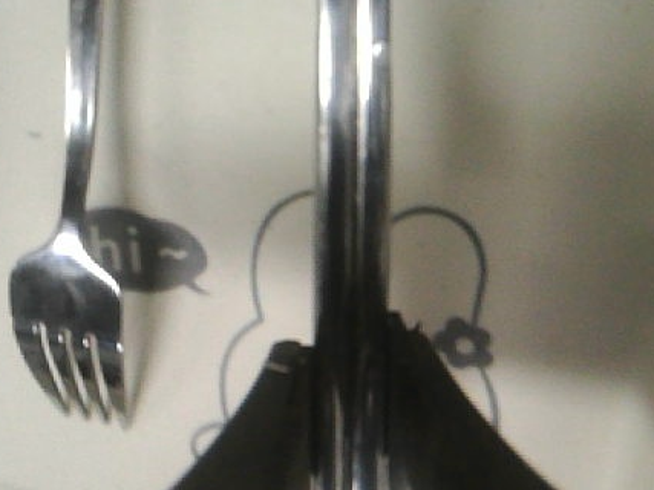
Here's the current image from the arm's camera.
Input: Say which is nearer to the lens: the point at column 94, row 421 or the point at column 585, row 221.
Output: The point at column 585, row 221.
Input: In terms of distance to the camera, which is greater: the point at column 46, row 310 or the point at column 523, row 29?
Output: The point at column 46, row 310.
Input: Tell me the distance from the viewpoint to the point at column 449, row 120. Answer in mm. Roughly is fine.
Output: 140 mm.
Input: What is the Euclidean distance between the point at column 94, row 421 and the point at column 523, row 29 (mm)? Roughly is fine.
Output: 129 mm.
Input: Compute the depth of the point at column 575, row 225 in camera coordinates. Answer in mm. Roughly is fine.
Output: 142 mm.
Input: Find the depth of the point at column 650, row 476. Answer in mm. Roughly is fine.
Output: 149 mm.
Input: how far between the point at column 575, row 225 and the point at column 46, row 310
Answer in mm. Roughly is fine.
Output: 108 mm.
